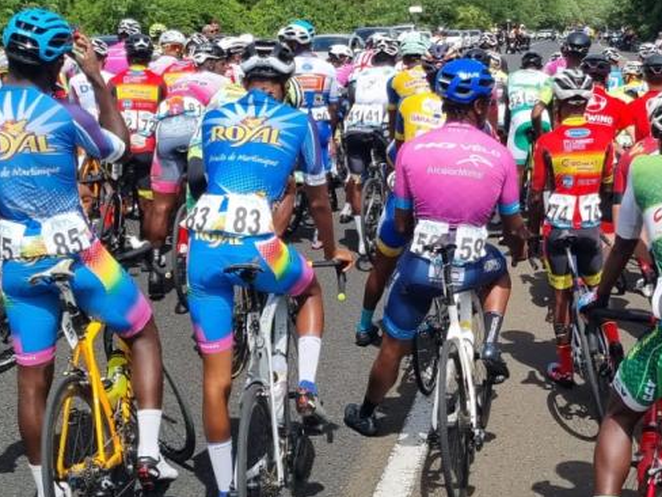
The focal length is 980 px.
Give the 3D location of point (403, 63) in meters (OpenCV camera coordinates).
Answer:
(0.75, -1.89, 10.06)

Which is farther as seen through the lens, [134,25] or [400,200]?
[134,25]

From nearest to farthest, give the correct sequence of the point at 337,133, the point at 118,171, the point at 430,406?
the point at 430,406 < the point at 118,171 < the point at 337,133

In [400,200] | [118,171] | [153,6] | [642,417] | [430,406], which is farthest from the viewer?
[153,6]

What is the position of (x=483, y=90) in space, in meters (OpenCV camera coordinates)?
(0.78, -0.81, 4.97)

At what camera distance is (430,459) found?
17.2ft

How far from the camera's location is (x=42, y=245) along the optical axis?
4.53m

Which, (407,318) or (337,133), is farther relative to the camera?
(337,133)

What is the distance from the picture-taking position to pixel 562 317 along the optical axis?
6.55 meters

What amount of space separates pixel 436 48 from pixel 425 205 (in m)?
11.6

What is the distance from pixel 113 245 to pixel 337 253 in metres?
5.56

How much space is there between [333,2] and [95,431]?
6436cm

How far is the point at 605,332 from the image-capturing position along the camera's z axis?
226 inches

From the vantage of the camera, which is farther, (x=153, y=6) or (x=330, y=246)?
(x=153, y=6)

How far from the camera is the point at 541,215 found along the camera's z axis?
6.84 metres

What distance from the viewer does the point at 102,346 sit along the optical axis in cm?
528

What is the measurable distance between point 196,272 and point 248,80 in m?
1.06

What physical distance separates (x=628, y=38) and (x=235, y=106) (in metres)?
64.7

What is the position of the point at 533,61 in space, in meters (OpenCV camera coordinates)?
(2.15, -1.99, 10.29)

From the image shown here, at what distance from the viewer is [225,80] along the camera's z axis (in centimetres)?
934

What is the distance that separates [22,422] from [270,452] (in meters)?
1.08

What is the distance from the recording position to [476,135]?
493 cm

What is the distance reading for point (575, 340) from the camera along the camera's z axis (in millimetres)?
6126
